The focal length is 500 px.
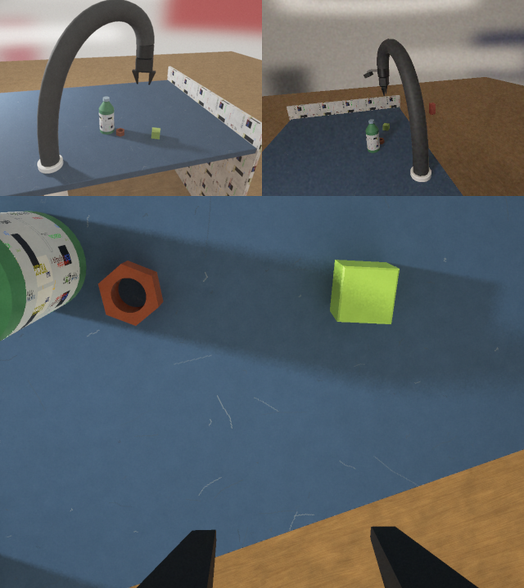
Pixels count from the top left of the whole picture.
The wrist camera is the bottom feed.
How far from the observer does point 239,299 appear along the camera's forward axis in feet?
1.233

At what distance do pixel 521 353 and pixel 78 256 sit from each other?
34.4cm

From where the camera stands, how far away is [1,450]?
0.419 m

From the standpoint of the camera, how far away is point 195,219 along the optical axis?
35.5 cm

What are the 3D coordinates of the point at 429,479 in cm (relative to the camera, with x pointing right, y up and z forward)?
(14.7, -7.6, 43.6)

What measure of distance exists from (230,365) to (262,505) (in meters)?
0.134

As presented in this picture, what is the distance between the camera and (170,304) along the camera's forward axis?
0.377 m

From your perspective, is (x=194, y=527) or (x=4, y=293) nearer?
(x=4, y=293)

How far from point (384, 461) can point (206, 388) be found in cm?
16.5

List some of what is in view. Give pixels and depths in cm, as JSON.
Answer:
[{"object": "nut", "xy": [117, 303], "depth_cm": 36.2}, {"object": "block", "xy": [363, 292], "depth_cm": 33.7}]

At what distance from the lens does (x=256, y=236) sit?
0.360 meters

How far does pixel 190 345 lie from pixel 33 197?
150 mm

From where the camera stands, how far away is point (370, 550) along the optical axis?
1.323m

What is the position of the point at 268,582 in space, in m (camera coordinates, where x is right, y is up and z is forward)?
(0.019, -0.518, 1.356)

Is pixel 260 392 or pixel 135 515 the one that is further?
pixel 135 515

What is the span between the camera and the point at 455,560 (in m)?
1.340

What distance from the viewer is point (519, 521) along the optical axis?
1297 mm

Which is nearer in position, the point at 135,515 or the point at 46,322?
the point at 46,322
